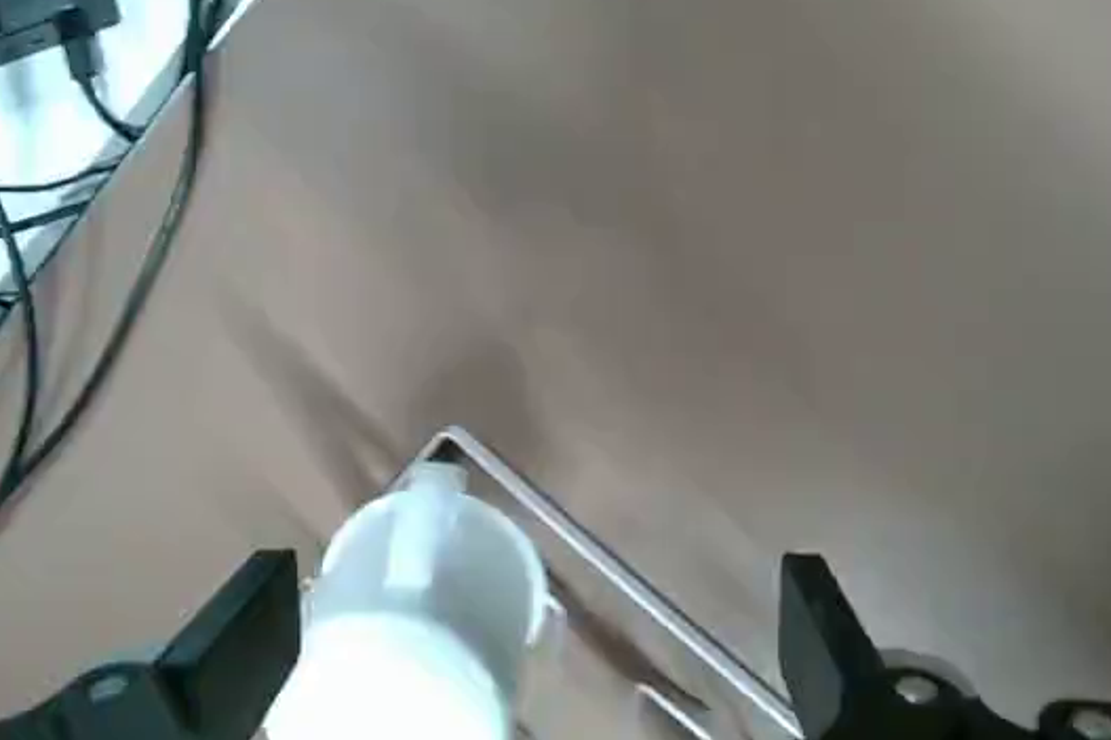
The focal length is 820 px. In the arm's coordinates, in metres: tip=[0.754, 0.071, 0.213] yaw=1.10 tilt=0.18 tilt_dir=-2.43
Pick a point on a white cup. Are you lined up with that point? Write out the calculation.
White cup: pixel (410, 639)
Spot straight below the gripper: (654, 387)
Offset right in the image ≈ -0.047 m
Offset up in the image ≈ -0.041 m
Image right, in the arm's axes = (cos(yaw), sin(yaw)) = (cos(1.10), sin(1.10)) = (0.454, 0.891)
Image up, in the arm's axes = (-sin(yaw), cos(yaw)) = (-0.891, 0.454)
Move = offset right × image right + offset up × image up = -0.047 × (0.454, 0.891) + (-0.041) × (-0.891, 0.454) = (0.015, -0.060) m
Goal = tip + move = (0.754, 0.071) + (0.015, -0.060) = (0.769, 0.011) m
Length of the move = √(0.015² + (-0.060)²) = 0.062 m
Lined up (within 0.02 m)? 0.062 ≥ 0.02, so no
